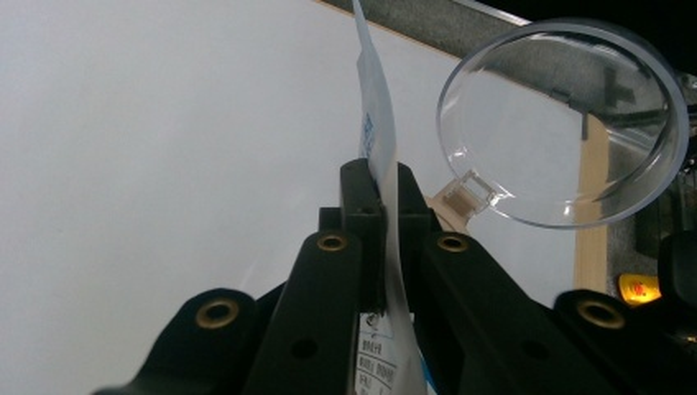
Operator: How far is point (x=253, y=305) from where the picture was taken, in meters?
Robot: ~0.064 m
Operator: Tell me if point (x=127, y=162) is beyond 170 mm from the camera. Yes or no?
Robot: yes
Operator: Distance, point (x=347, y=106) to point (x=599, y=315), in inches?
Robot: ~10.1 in
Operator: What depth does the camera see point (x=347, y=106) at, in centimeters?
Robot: ~29.7 cm
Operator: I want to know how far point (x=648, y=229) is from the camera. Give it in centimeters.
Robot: ~116.6 cm
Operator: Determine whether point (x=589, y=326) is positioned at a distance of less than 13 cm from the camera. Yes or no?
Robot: yes
